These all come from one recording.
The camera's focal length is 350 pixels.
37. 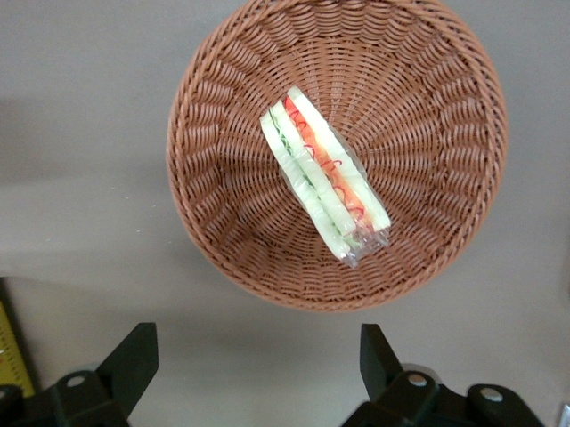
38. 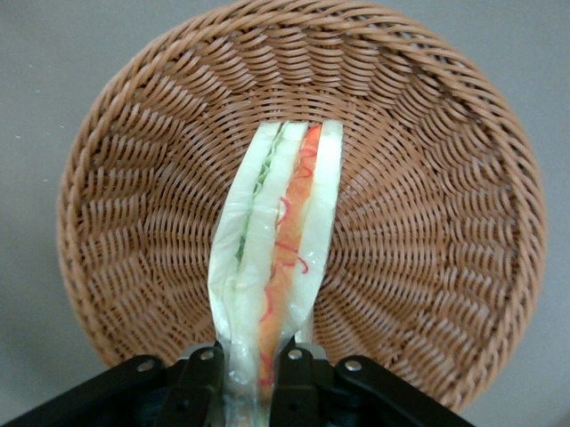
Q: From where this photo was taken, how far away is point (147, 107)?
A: In camera coordinates, point (147, 107) has a depth of 206 millimeters.
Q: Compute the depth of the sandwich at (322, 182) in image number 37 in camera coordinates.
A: The sandwich at (322, 182) in image number 37 has a depth from the camera of 255 millimeters.
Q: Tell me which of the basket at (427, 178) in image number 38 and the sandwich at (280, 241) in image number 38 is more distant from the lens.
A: Of the basket at (427, 178) in image number 38 and the sandwich at (280, 241) in image number 38, the one sitting further away is the basket.
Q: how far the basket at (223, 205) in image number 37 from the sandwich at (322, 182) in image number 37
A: The distance from the basket at (223, 205) in image number 37 to the sandwich at (322, 182) in image number 37 is 132 millimeters.
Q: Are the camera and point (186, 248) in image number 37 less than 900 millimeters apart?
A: yes
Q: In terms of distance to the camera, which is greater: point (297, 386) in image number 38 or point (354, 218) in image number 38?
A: In terms of distance to the camera, between point (297, 386) in image number 38 and point (354, 218) in image number 38 the larger belongs to point (354, 218) in image number 38.
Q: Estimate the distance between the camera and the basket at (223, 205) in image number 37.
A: The image puts the basket at (223, 205) in image number 37 at a depth of 351 millimeters.
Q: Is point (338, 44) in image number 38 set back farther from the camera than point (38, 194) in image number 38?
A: no
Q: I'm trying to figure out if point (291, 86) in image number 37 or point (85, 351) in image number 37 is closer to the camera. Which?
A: Of point (85, 351) in image number 37 and point (291, 86) in image number 37, the one nearer the lens is point (291, 86) in image number 37.
